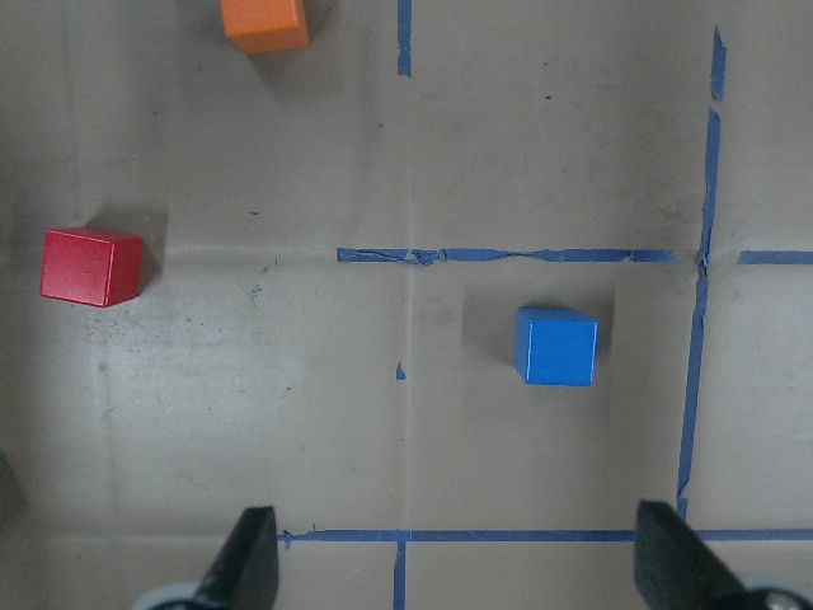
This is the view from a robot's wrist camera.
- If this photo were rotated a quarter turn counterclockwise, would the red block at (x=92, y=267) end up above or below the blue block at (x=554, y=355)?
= below
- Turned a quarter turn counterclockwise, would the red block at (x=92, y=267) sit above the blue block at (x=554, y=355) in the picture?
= no
